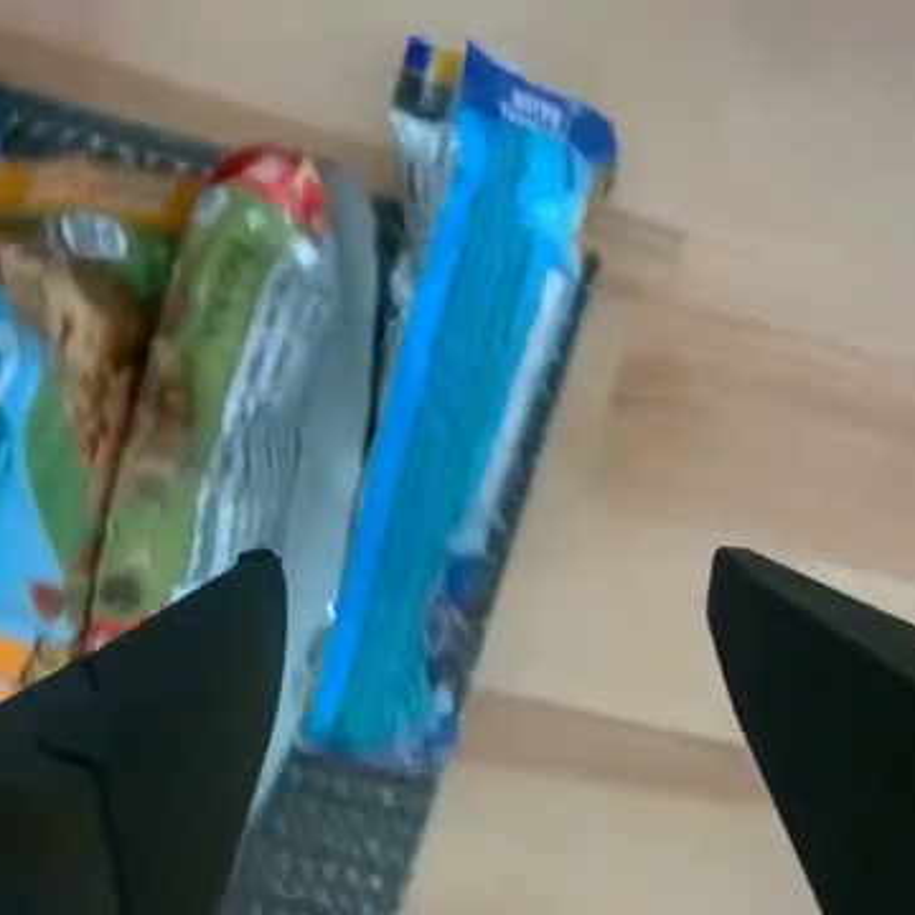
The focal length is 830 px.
<question>Find the offset of the blue bar @ [471, 382] from the fingertip point, expressed in the gripper frame.</question>
<answer>Left 0.2 inches, then up 0.7 inches, then forward 1.5 inches</answer>
